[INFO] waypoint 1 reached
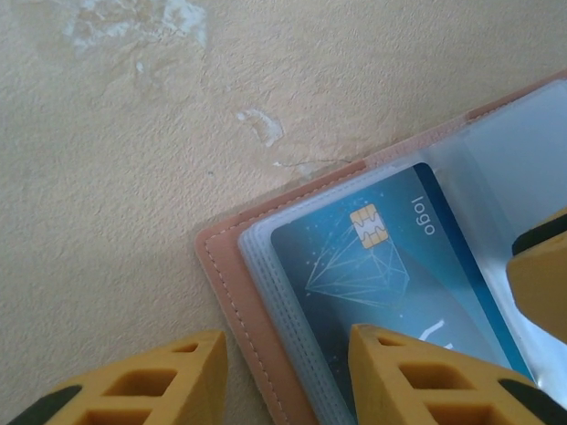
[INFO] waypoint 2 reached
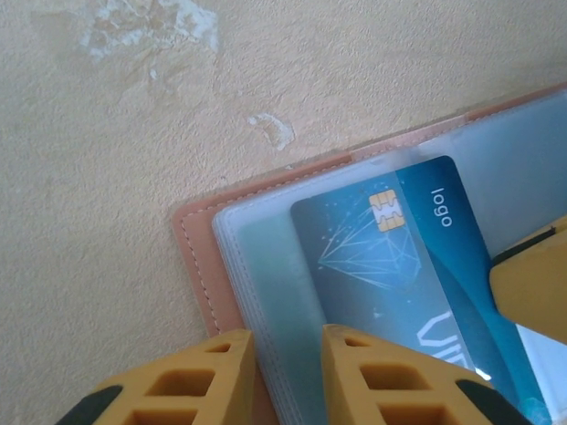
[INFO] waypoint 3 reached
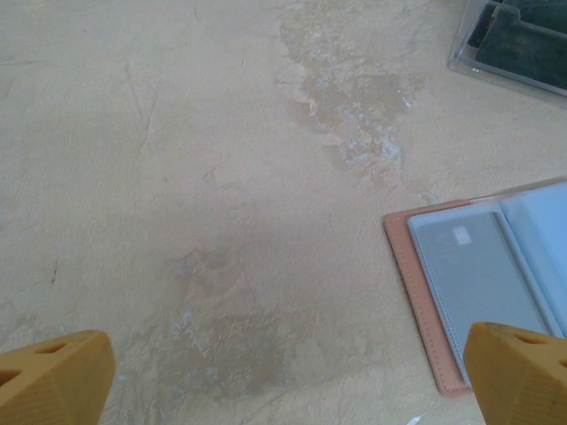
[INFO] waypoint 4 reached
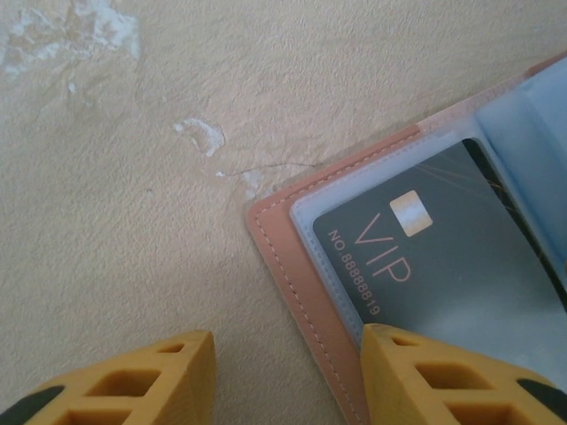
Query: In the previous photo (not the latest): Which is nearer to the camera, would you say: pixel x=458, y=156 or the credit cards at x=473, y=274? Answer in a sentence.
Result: In the depth comparison of pixel x=458, y=156 and the credit cards at x=473, y=274, the closer one is the credit cards at x=473, y=274.
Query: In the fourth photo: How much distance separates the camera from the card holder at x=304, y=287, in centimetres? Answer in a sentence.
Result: The card holder at x=304, y=287 lies at roughly 9.8 centimetres from the camera.
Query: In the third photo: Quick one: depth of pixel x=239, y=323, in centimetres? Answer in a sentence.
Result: The distance between the lens and pixel x=239, y=323 is 19.9 centimetres.
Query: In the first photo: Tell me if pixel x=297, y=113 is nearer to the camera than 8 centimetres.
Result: No.
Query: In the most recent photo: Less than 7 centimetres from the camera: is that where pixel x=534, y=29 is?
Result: No.
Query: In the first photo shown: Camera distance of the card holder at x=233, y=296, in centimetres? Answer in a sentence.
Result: Looking through the camera, the card holder at x=233, y=296 is about 9.9 centimetres away.
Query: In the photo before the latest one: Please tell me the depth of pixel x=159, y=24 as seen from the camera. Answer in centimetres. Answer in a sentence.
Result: The z-distance from the camera to pixel x=159, y=24 is 28.2 centimetres.
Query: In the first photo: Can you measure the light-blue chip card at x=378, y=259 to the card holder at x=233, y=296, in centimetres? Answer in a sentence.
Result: From the light-blue chip card at x=378, y=259 to the card holder at x=233, y=296 it is 4.2 centimetres.
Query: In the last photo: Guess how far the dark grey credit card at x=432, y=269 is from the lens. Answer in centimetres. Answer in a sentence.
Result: The distance between the camera and the dark grey credit card at x=432, y=269 comes out to 9.7 centimetres.
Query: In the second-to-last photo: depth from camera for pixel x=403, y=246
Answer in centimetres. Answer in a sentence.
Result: The distance from the camera to pixel x=403, y=246 is 21.8 centimetres.
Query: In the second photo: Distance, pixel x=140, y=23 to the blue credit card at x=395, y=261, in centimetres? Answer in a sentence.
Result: The vector from pixel x=140, y=23 to the blue credit card at x=395, y=261 has a length of 10.6 centimetres.
